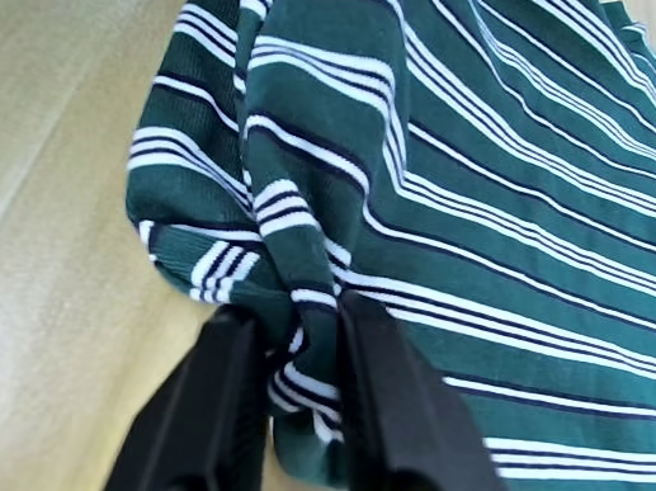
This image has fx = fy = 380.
> Of the two, the folded T-shirt @ x=506, y=183 and the surface at x=136, y=305, which one is farther back?
folded T-shirt @ x=506, y=183
> nearer the camera? the surface at x=3, y=94 or the surface at x=491, y=32
surface at x=3, y=94
> Estimate the distance from the camera to the surface at x=188, y=23. Measure in cm. Leave out the unit.
10.8
